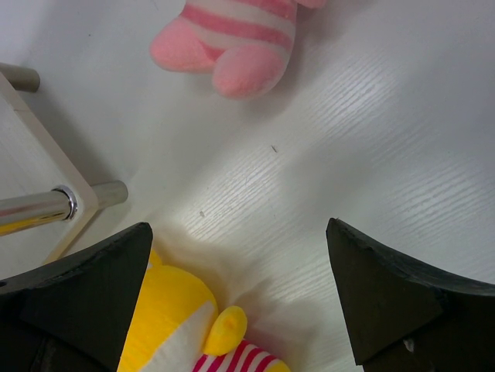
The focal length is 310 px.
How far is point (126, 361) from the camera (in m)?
0.228
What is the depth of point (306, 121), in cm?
24.5
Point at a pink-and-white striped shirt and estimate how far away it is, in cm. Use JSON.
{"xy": [248, 358], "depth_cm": 24.3}
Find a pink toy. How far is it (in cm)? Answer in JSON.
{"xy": [240, 40], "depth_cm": 18.7}
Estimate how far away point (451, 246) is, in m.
0.224
